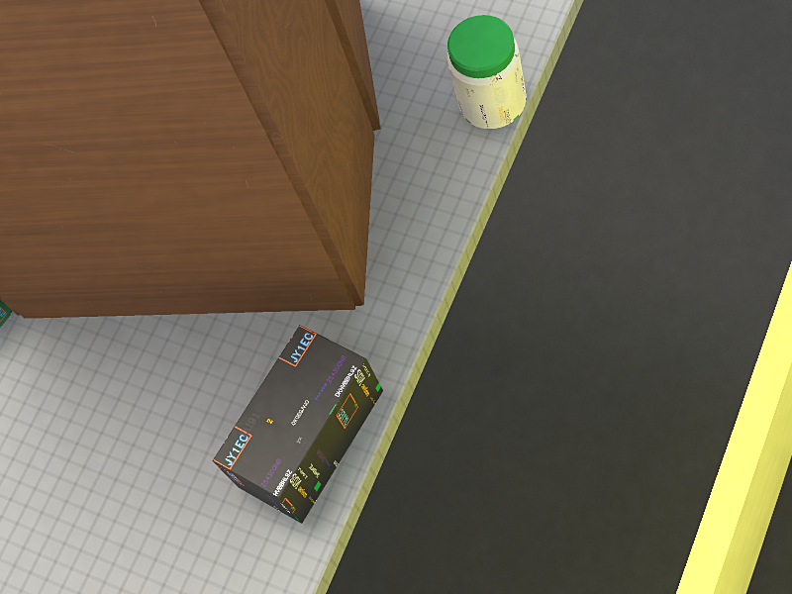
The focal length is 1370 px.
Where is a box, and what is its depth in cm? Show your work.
Pixel: (300, 423)
Endpoints: (254, 496), (345, 348)
Apparent span = sqrt((345 - 254)^2 + (496 - 348)^2) = 174 px
Actual span: about 13.6 cm
Distance from the camera = focal length * actual span / apparent span = 1370 * 13.6 / 174 = 107.1 cm
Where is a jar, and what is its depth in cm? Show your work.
Pixel: (486, 71)
Endpoints: (452, 78), (520, 65)
Apparent span = sqrt((520 - 452)^2 + (78 - 65)^2) = 69 px
Actual span: about 5.8 cm
Distance from the camera = focal length * actual span / apparent span = 1370 * 5.8 / 69 = 115.2 cm
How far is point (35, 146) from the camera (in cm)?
93.2
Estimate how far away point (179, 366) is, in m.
1.169
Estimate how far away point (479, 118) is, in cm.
119.1
